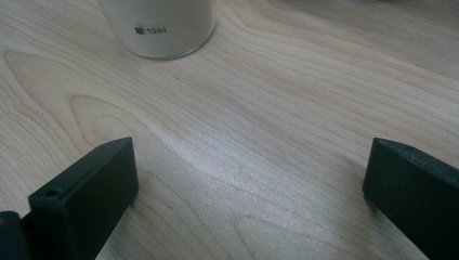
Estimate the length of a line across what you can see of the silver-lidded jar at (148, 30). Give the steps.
Real size: about 5.4 cm
Endpoints: (113, 30), (213, 30)
Size in pixels = 213 - 113 = 100 px
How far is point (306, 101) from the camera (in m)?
0.120
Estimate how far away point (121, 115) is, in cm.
11.7
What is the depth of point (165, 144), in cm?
11.0
